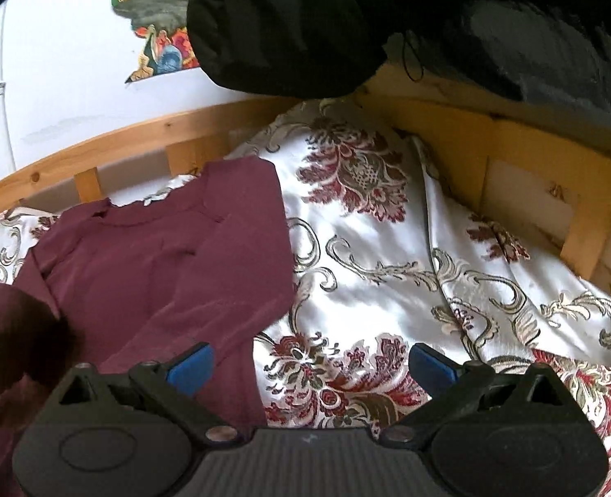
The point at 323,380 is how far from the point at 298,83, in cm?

31.5 centimetres

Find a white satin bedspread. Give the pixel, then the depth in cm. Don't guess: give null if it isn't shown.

391,283, 29.1 centimetres

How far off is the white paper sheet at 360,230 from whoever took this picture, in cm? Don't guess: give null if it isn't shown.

null

